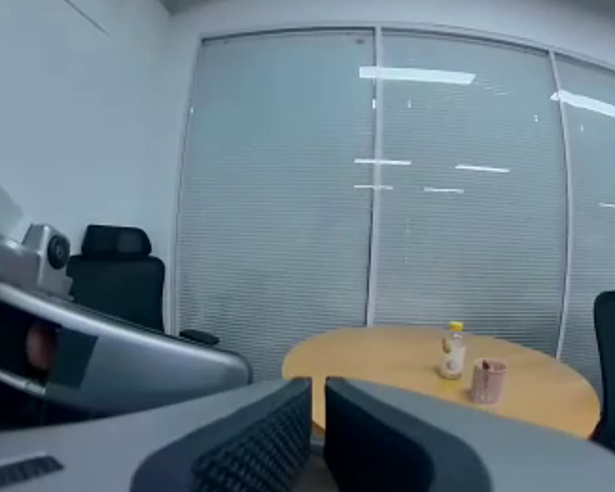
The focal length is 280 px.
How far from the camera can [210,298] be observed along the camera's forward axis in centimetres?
155.9

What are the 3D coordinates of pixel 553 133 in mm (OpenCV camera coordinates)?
(1410, -634, 1255)

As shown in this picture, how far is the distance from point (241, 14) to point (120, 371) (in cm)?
215.1

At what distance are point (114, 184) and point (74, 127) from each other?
37.4cm

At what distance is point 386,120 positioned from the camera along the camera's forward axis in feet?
4.63

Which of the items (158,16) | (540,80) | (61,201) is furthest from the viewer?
(158,16)

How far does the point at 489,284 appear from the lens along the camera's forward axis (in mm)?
1331

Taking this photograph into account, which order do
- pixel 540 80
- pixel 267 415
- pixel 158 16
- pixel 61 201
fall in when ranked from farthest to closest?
pixel 158 16, pixel 540 80, pixel 61 201, pixel 267 415

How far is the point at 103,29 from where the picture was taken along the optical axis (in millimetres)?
1122

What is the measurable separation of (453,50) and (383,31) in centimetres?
43.0

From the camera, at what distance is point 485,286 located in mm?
1335

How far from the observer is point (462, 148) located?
1.35 m

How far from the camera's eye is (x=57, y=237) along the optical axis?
13.0cm

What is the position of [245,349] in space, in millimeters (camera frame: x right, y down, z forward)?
(-347, 575, 1531)

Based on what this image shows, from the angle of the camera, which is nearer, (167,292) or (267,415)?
(267,415)

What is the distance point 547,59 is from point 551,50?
0.261 feet

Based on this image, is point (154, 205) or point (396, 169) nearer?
point (396, 169)

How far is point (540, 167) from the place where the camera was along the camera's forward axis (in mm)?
1275

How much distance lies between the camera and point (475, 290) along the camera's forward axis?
134.3 cm

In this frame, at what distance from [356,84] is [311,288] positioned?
1.15m

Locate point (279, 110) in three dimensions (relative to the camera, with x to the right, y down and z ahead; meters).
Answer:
(-0.161, -0.755, 1.494)

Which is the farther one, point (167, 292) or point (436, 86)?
point (167, 292)

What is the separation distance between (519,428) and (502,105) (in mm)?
1829
